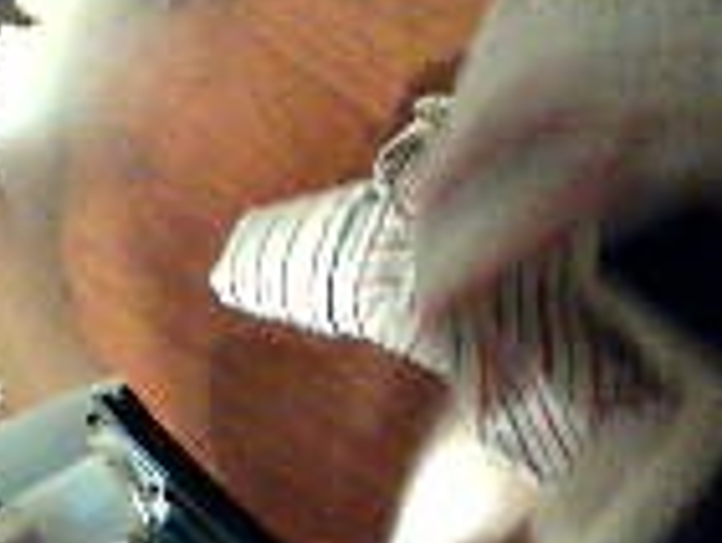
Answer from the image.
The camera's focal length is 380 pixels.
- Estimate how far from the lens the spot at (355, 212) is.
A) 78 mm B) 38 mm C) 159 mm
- A
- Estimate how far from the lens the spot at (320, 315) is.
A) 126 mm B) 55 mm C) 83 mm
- C
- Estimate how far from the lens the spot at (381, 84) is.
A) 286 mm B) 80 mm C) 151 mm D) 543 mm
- C
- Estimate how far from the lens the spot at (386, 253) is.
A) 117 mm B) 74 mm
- B
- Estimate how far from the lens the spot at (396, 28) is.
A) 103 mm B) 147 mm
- B
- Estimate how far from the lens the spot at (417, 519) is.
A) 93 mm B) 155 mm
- B
